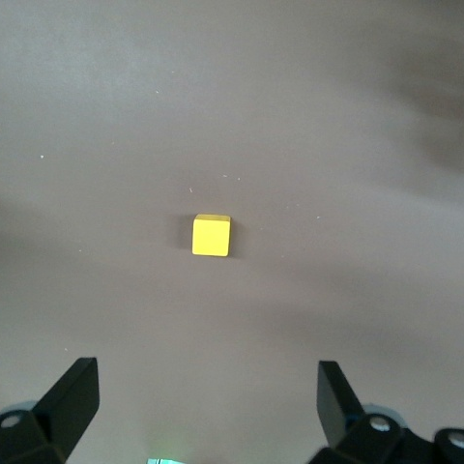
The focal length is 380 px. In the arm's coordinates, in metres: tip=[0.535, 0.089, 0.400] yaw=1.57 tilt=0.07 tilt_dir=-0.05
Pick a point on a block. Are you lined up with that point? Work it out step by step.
Block: at (212, 235)
Where the gripper would land: (226, 228)
Offset right in the picture ≈ -0.021 m
Offset up in the picture ≈ -0.009 m
Picture right, in the arm's axes = (cos(yaw), sin(yaw)) = (cos(1.57), sin(1.57)) = (0.001, 1.000)
Picture up, in the arm's axes = (-sin(yaw), cos(yaw)) = (-1.000, 0.001)
Move = offset right · picture right + offset up · picture up = -0.021 · (0.001, 1.000) + (-0.009) · (-1.000, 0.001) = (0.009, -0.021) m
Goal = tip + move = (0.535, 0.089) + (0.009, -0.021) = (0.544, 0.068) m
Distance to move = √(0.009² + (-0.021)²) = 0.023 m
Lined up (within 0.02 m)? 0.023 ≥ 0.02, so no
